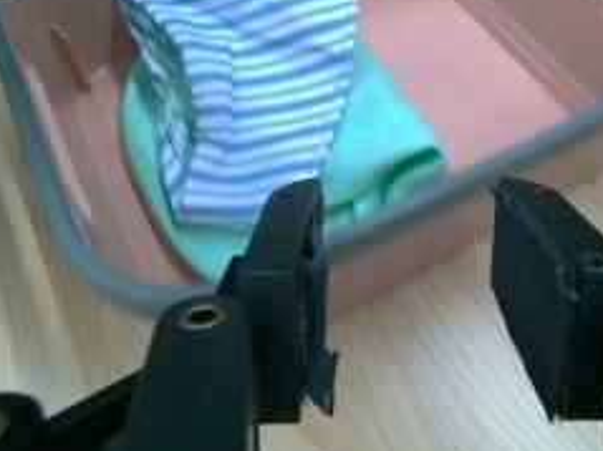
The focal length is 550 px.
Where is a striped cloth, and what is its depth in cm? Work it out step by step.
Position in the image: (243, 28)
Endpoints: (165, 104), (350, 82)
Size in pixels = √((350 - 165)² + (104 - 82)²) = 186 px
Actual size ≈ 8.2 cm
Distance from the camera = focal length · actual size / size in pixels = 550 · 8.2 / 186 = 24.2 cm
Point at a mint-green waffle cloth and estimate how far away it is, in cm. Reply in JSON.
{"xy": [387, 152], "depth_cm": 22.4}
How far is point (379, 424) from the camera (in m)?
0.20
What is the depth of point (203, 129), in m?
0.23
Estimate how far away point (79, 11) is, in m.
0.25
